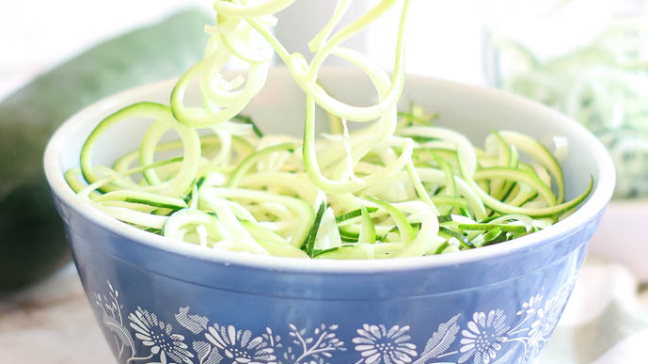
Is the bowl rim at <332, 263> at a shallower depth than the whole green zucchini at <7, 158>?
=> Yes
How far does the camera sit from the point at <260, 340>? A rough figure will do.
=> 647mm
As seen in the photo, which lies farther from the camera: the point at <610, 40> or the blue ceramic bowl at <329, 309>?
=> The point at <610, 40>
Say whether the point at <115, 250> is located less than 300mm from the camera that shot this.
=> No
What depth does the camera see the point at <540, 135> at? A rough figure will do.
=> 746mm
